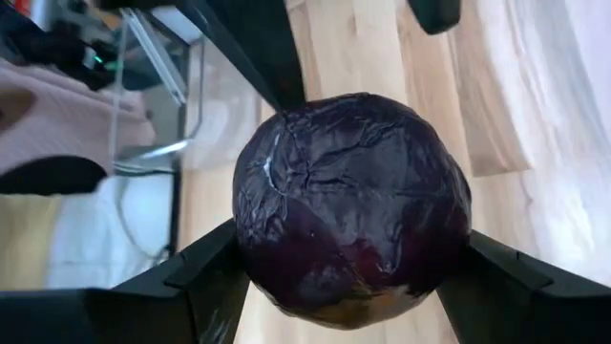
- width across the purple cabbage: 5.8cm
